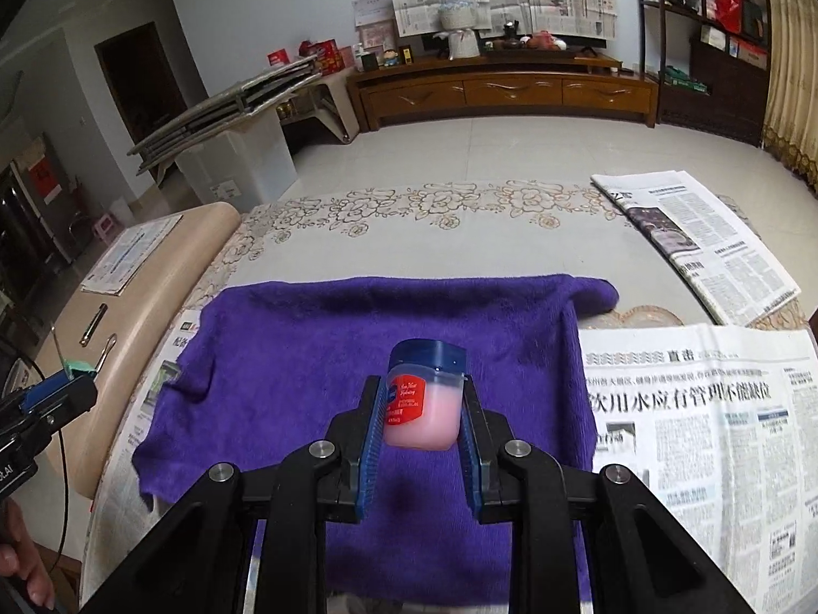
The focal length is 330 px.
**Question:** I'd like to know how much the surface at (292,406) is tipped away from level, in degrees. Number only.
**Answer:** 1

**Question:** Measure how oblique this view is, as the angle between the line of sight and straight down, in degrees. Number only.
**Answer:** 42

